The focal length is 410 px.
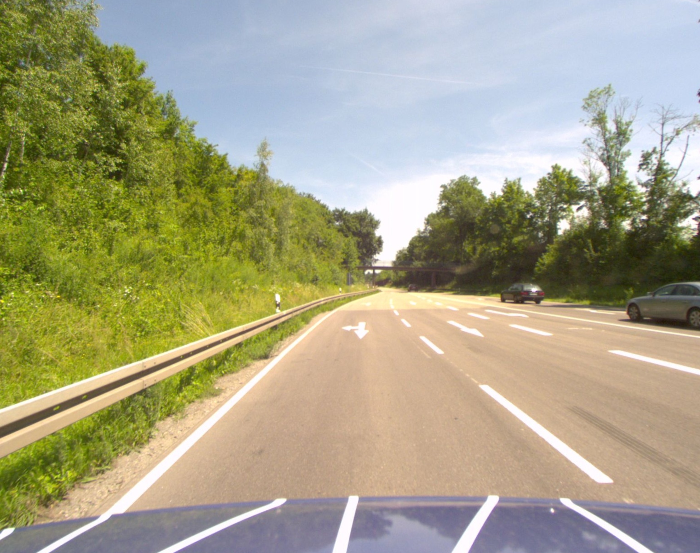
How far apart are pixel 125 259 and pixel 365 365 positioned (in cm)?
1009

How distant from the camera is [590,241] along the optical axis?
117 feet

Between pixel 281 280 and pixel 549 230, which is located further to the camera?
pixel 549 230

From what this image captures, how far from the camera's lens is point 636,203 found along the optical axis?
32991 mm

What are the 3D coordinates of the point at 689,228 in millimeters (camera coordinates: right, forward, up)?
(23348, 28250, 3262)

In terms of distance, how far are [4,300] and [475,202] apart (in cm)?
7049

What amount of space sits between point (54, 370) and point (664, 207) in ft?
106

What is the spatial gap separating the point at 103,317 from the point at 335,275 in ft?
171

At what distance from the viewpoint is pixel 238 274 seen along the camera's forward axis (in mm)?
23524

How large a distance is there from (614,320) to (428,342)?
33.4ft

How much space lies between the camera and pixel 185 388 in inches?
233

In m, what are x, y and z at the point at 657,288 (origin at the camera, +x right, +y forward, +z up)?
(20.24, 26.91, -0.84)

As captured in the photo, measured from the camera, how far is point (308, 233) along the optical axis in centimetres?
5846

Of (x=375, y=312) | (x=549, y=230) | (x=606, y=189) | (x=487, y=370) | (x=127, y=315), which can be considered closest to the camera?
(x=487, y=370)

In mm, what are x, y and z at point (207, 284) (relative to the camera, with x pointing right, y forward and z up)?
(-6482, 18883, -403)

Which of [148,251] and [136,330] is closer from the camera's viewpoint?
[136,330]

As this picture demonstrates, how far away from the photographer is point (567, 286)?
129ft

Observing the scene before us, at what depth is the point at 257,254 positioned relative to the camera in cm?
3366

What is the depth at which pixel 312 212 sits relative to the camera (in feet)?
249

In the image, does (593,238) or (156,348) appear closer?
(156,348)

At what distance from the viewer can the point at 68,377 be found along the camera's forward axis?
698cm

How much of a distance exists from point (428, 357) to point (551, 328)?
724cm

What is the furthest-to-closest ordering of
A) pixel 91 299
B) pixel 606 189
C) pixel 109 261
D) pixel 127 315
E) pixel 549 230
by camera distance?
1. pixel 549 230
2. pixel 606 189
3. pixel 109 261
4. pixel 91 299
5. pixel 127 315
